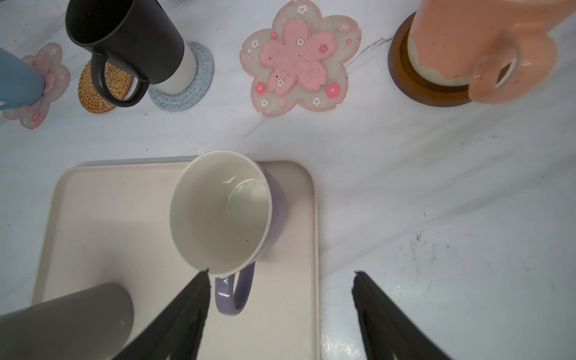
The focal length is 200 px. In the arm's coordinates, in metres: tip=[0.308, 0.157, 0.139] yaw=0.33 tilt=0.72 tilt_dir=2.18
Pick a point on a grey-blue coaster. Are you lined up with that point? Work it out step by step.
Grey-blue coaster: pixel (175, 103)
Spot straight below the gripper: (306, 247)
Gap right in the image ≈ -0.177 m
Gap up in the image ≈ 0.177 m
Image right, in the arm's axes = (cos(yaw), sin(yaw)) = (cos(0.33), sin(0.33)) = (0.946, 0.324)
Image up, in the arm's axes = (-sin(yaw), cos(yaw)) = (-0.324, 0.946)
Move = gap right * image right + gap up * image up = -0.177 * (0.946, 0.324) + 0.177 * (-0.324, 0.946) = (-0.225, 0.110) m
Target = tip + move = (0.308, 0.157) + (-0.225, 0.110) = (0.083, 0.267) m
Length of the move = sqrt((-0.225)^2 + 0.110^2) = 0.250 m
Lined up (within 0.02 m)? 0.250 >= 0.02, so no
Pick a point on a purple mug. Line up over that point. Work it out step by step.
Purple mug: pixel (229, 208)
Spot straight below the gripper: (306, 247)
Gap right in the image ≈ -0.089 m
Gap up in the image ≈ 0.040 m
Image right, in the arm's axes = (cos(yaw), sin(yaw)) = (cos(0.33), sin(0.33)) = (0.946, 0.324)
Image up, in the arm's axes = (-sin(yaw), cos(yaw)) = (-0.324, 0.946)
Move = gap right * image right + gap up * image up = -0.089 * (0.946, 0.324) + 0.040 * (-0.324, 0.946) = (-0.097, 0.009) m
Target = tip + move = (0.308, 0.157) + (-0.097, 0.009) = (0.211, 0.166) m
Length of the move = sqrt((-0.097)^2 + 0.009^2) = 0.097 m
Already lined up (within 0.02 m)? 0.097 >= 0.02, so no
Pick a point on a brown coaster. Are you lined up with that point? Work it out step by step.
Brown coaster: pixel (118, 80)
Spot straight below the gripper: (306, 247)
Gap right in the image ≈ -0.284 m
Gap up in the image ≈ 0.226 m
Image right, in the arm's axes = (cos(yaw), sin(yaw)) = (cos(0.33), sin(0.33)) = (0.946, 0.324)
Image up, in the arm's axes = (-sin(yaw), cos(yaw)) = (-0.324, 0.946)
Move = gap right * image right + gap up * image up = -0.284 * (0.946, 0.324) + 0.226 * (-0.324, 0.946) = (-0.342, 0.122) m
Target = tip + move = (0.308, 0.157) + (-0.342, 0.122) = (-0.034, 0.279) m
Length of the move = sqrt((-0.342)^2 + 0.122^2) = 0.363 m
Lined up (within 0.02 m)? 0.363 >= 0.02, so no
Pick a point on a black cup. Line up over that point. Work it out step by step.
Black cup: pixel (129, 34)
Spot straight below the gripper: (306, 247)
Gap right in the image ≈ -0.149 m
Gap up in the image ≈ 0.187 m
Image right, in the arm's axes = (cos(yaw), sin(yaw)) = (cos(0.33), sin(0.33)) = (0.946, 0.324)
Image up, in the arm's axes = (-sin(yaw), cos(yaw)) = (-0.324, 0.946)
Move = gap right * image right + gap up * image up = -0.149 * (0.946, 0.324) + 0.187 * (-0.324, 0.946) = (-0.202, 0.129) m
Target = tip + move = (0.308, 0.157) + (-0.202, 0.129) = (0.106, 0.286) m
Length of the move = sqrt((-0.202)^2 + 0.129^2) = 0.240 m
Already lined up (within 0.02 m)? 0.240 >= 0.02, so no
